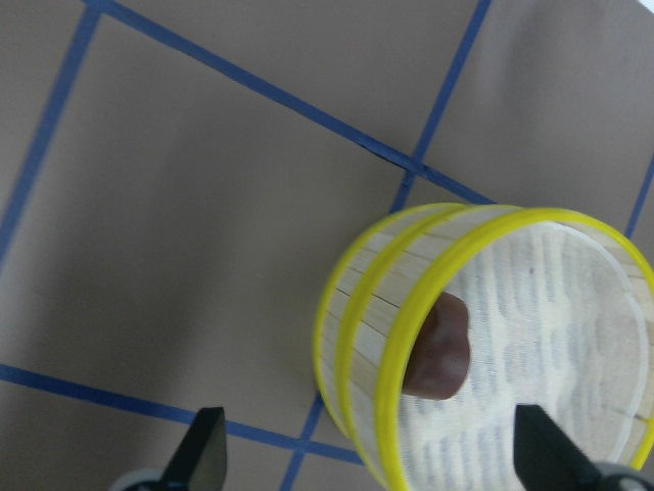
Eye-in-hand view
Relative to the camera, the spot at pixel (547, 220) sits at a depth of 11.1 inches.
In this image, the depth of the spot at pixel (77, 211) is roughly 12.0 inches.
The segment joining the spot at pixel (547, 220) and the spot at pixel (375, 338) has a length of 4.9 inches.
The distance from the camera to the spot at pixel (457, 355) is 10.3 inches.
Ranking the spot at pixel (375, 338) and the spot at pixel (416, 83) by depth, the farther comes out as the spot at pixel (416, 83).
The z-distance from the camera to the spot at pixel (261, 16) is 13.0 inches.
